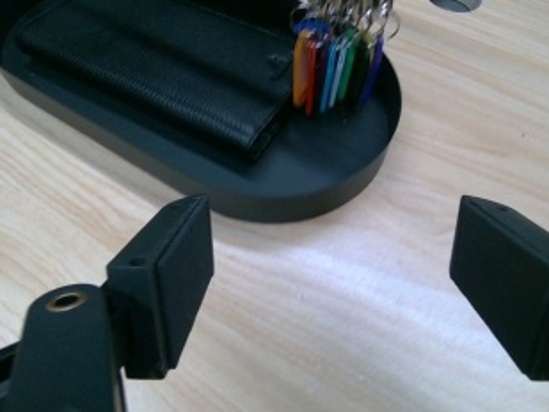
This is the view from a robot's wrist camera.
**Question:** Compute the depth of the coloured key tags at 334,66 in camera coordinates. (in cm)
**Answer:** 22.5

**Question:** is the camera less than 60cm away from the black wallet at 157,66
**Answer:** yes

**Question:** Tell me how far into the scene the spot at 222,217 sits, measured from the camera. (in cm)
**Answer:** 21.8

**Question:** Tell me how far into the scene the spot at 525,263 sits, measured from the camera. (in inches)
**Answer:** 2.9

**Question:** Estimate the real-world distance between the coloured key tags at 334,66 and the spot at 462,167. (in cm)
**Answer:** 10.1

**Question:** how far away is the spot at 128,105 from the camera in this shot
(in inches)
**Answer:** 10.0

